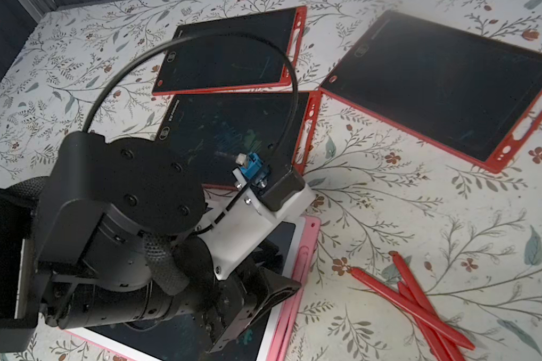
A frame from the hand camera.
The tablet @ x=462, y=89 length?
about 221 mm
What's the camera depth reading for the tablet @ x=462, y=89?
about 386 mm
